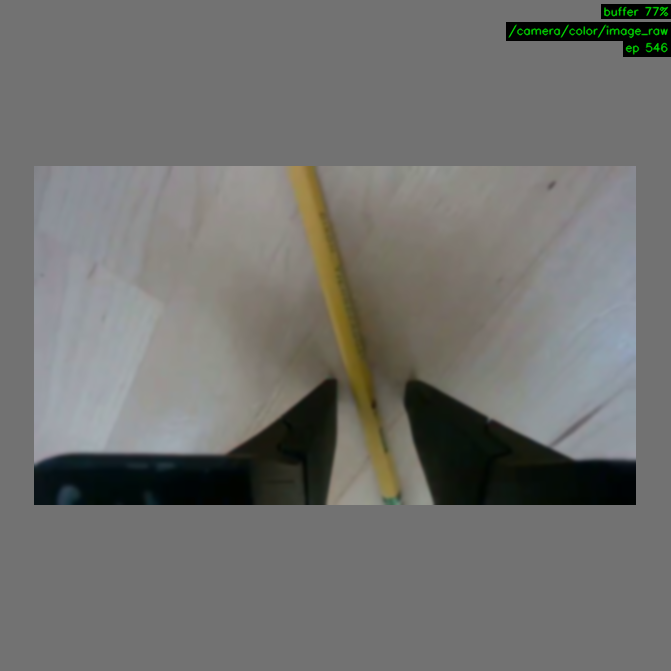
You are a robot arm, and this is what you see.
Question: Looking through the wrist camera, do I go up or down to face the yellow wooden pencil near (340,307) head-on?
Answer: up

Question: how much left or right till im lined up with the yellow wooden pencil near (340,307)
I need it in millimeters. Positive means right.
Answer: -9

